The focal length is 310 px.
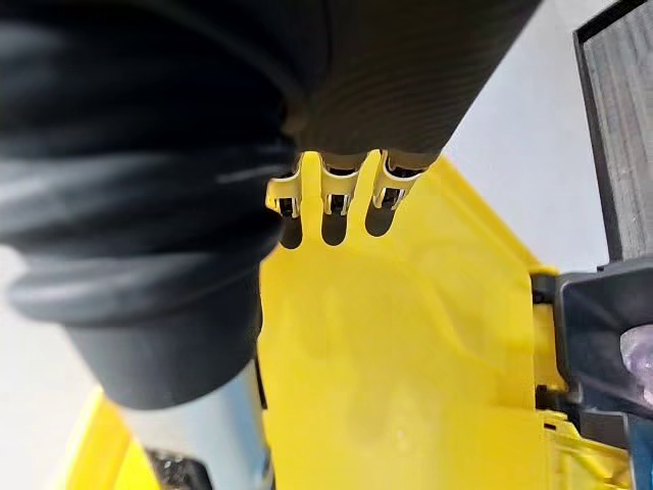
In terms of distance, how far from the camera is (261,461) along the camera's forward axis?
7.6 cm

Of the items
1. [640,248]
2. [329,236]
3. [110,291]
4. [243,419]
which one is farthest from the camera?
[640,248]

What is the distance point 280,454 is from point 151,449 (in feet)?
0.40

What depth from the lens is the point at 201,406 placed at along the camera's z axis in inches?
2.37

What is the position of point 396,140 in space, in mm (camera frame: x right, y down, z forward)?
(21, -31, 81)

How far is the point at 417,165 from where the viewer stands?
106 mm

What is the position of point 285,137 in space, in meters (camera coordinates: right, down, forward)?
(-0.006, -0.023, 0.057)

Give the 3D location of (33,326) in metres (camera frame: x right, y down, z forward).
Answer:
(-0.125, 0.030, 0.134)

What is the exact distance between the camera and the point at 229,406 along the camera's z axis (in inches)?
2.52

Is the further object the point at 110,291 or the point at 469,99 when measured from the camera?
the point at 469,99

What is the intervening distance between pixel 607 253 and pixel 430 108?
65.7cm

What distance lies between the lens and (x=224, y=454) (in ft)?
0.22

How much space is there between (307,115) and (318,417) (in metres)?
0.17

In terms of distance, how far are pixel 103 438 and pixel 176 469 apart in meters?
0.10

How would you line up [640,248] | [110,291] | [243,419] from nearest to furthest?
[110,291] < [243,419] < [640,248]

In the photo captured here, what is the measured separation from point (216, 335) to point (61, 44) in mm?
45

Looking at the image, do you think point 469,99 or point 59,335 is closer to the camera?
point 469,99

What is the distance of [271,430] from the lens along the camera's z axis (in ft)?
0.53

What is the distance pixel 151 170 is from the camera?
0.04m

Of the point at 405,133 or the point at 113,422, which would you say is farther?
the point at 113,422

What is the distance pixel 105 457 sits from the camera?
12.9 cm

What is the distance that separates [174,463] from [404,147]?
0.306 ft

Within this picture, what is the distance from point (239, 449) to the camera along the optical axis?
0.225ft
